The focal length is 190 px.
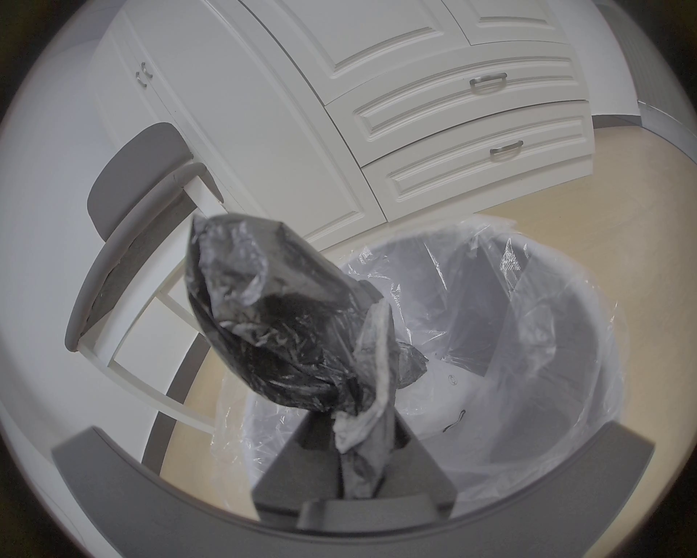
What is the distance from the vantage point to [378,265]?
17.3 centimetres

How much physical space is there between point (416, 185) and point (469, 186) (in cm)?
15.7

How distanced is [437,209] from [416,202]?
0.234ft

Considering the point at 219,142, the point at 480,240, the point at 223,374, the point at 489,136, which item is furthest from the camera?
the point at 223,374

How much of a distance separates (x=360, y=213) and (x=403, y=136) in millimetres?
247

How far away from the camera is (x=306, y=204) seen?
54.9cm

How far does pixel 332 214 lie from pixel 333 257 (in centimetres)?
17.2

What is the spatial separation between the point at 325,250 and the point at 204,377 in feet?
2.541

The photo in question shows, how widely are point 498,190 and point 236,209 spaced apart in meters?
0.849

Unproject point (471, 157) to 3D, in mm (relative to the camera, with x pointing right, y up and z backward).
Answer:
(325, 323, -391)

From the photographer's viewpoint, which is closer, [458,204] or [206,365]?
[458,204]

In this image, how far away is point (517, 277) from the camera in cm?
9.1

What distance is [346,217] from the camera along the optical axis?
0.569 metres

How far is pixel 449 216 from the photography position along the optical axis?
1.713 feet

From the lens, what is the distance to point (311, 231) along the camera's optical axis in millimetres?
615

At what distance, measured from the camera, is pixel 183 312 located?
0.491 metres

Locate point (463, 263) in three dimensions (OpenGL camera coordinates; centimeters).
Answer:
(8.5, 1.2, -12.7)

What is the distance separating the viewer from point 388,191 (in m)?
0.495

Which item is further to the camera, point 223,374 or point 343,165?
point 223,374

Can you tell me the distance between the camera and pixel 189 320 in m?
0.500

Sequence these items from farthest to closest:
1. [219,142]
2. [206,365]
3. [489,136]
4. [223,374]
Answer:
[206,365] > [223,374] > [219,142] > [489,136]

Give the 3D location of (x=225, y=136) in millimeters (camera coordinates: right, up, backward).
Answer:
(-361, 422, -406)

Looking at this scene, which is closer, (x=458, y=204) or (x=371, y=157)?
(x=371, y=157)
